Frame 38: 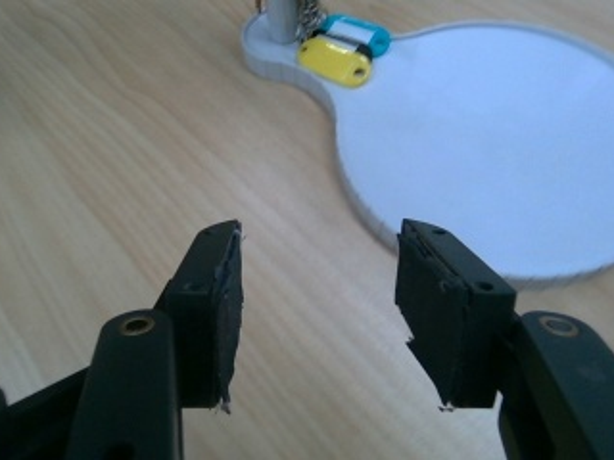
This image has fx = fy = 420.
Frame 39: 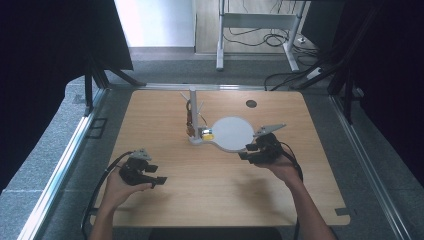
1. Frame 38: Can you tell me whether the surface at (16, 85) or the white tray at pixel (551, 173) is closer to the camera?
the white tray at pixel (551, 173)
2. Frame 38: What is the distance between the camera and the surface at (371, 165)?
220mm
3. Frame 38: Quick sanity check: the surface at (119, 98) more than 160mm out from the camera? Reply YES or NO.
YES
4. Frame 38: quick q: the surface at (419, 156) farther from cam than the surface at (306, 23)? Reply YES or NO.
NO
